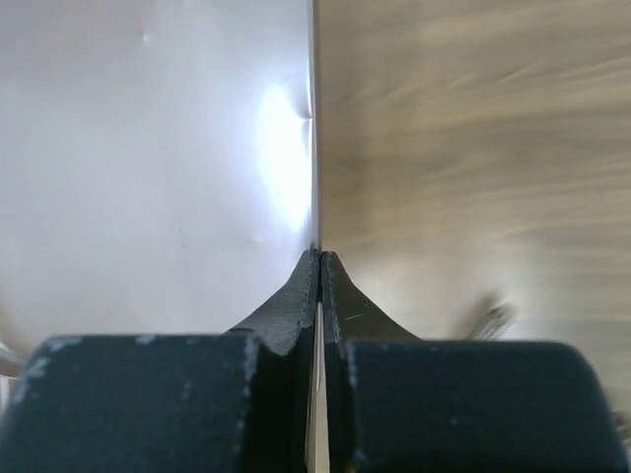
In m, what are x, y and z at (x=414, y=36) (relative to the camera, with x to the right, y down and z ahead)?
(0.076, -0.163, 0.309)

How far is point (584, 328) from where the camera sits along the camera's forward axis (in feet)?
0.960

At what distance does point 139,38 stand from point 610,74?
349mm

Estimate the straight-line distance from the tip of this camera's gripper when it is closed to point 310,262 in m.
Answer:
0.008

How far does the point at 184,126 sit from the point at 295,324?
247 mm

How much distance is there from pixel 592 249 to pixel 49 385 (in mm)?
342

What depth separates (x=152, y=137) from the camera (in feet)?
0.983

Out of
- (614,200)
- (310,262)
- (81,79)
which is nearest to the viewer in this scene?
(310,262)

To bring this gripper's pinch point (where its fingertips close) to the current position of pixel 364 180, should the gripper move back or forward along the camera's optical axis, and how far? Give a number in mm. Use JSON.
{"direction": "forward", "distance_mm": 179}

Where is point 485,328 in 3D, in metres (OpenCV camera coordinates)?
(0.134, 0.073, 0.311)

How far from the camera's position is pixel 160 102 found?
0.293 meters

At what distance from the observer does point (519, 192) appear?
0.298 m

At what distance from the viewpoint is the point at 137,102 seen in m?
0.298

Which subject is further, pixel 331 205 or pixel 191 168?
pixel 331 205

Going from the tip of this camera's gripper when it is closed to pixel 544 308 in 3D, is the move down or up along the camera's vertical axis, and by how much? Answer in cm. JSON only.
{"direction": "down", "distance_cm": 3.8}

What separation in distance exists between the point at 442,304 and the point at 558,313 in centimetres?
8.7

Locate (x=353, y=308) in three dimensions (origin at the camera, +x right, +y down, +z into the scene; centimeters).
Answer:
(0.9, 1.9, 10.3)

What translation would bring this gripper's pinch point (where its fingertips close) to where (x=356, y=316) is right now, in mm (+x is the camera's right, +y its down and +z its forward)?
(10, 3, -53)

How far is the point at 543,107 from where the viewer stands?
289 mm

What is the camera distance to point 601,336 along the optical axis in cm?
29.0

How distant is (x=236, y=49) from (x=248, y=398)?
0.288 metres

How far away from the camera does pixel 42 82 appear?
310 mm

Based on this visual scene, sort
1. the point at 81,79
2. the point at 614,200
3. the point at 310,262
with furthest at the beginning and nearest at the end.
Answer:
the point at 81,79
the point at 614,200
the point at 310,262

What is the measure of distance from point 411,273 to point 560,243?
11.5cm

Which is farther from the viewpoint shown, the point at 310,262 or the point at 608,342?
the point at 608,342

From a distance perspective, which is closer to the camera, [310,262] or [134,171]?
[310,262]

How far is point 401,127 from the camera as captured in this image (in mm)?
317
